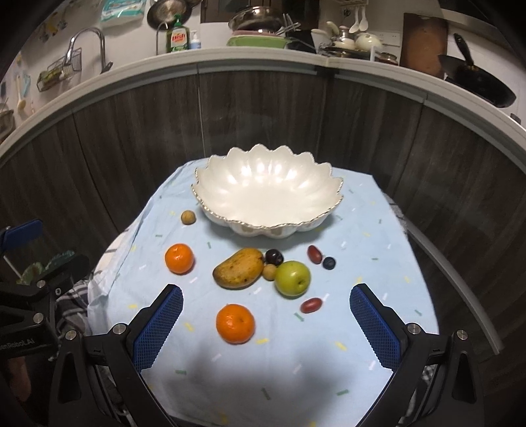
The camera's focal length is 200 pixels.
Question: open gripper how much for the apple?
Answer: about 4.5 cm

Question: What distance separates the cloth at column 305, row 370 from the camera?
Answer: about 18.9 cm

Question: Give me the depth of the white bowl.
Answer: about 43.3 cm

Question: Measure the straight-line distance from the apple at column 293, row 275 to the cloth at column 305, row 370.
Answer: about 12.1 cm

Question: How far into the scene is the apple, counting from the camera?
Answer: about 24.6 cm

